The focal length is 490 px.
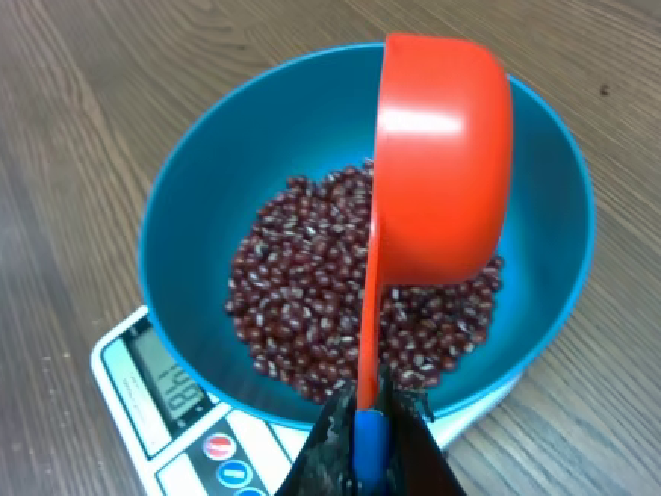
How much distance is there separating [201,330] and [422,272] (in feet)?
0.379

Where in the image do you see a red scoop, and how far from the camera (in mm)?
(443, 150), 95 mm

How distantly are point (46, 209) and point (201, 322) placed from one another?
0.213 metres

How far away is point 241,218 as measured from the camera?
24.5cm

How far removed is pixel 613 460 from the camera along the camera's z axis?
0.210 m

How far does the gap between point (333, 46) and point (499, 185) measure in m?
0.322

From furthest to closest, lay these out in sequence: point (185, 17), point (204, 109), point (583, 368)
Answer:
1. point (185, 17)
2. point (204, 109)
3. point (583, 368)

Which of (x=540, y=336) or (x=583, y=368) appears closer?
(x=540, y=336)

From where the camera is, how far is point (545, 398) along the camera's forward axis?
0.229 meters

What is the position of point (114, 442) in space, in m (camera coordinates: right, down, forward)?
(-0.108, 0.098, 0.262)

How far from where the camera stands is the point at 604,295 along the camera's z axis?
0.809 ft

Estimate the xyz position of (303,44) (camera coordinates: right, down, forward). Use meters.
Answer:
(-0.021, -0.162, 0.392)

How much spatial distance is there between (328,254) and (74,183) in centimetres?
22.7

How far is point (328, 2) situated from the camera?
0.414 m

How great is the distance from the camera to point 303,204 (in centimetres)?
24.6

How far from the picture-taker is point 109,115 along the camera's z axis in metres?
0.388

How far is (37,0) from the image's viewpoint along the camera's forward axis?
1.607ft

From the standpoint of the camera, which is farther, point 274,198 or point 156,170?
point 156,170
